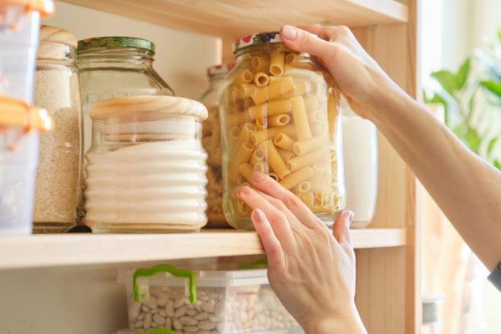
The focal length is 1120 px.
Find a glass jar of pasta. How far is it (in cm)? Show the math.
Location: (281, 128)
Edge pixels: (261, 34), (326, 223)
Span in the image = sqrt((326 - 261)**2 + (223 - 34)**2) = 200 px
True span ~ 22.9 cm
Depth = focal length * true span / span in the image = 1120 * 22.9 / 200 = 128.2 cm
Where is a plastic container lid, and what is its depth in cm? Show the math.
Location: (203, 279)
Edge pixels: (118, 279), (266, 277)
Span in the image = sqrt((266 - 118)**2 + (279 - 277)**2) = 148 px
True span ~ 18.1 cm
Depth = focal length * true span / span in the image = 1120 * 18.1 / 148 = 137.0 cm
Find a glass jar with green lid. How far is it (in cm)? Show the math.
Location: (115, 73)
Edge pixels: (82, 95), (154, 46)
Span in the image = sqrt((154 - 82)**2 + (95 - 46)**2) = 87 px
True span ~ 10.1 cm
Depth = focal length * true span / span in the image = 1120 * 10.1 / 87 = 130.0 cm
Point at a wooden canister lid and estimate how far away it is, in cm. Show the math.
Location: (148, 108)
Edge pixels: (91, 108), (204, 107)
Span in the image = sqrt((204 - 91)**2 + (108 - 107)**2) = 113 px
True span ~ 11.8 cm
Depth = focal length * true span / span in the image = 1120 * 11.8 / 113 = 117.0 cm
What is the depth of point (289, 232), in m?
1.222
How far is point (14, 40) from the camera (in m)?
0.998
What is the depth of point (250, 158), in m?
1.282
